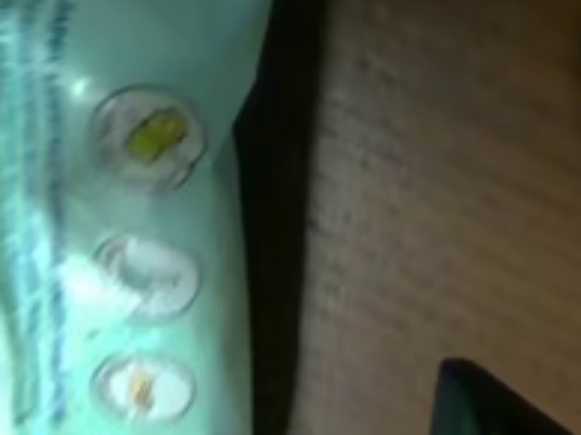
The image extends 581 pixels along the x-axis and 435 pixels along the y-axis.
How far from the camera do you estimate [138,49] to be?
10.0cm

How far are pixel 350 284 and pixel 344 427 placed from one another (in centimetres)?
2.5

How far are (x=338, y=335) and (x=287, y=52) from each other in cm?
4.3

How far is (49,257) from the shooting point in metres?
0.11

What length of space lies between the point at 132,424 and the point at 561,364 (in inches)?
2.30

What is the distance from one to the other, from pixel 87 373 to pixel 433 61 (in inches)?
2.32

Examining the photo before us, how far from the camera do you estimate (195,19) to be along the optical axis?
101mm

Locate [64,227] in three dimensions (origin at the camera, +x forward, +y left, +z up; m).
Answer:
(0.111, 0.027, -0.001)

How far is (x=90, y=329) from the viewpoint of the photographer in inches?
4.72

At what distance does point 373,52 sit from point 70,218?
0.144 ft

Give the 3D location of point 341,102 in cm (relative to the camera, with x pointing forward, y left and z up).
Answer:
(12.8, -0.6, 1.5)

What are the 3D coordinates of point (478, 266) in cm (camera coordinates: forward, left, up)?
(13.7, -2.4, -0.6)

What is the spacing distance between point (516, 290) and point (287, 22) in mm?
47

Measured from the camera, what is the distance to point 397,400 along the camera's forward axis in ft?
0.49

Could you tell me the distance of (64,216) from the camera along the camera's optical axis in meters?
0.11

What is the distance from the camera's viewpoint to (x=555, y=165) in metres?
0.13

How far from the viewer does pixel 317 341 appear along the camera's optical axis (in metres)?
0.15

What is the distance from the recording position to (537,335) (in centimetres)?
14.0
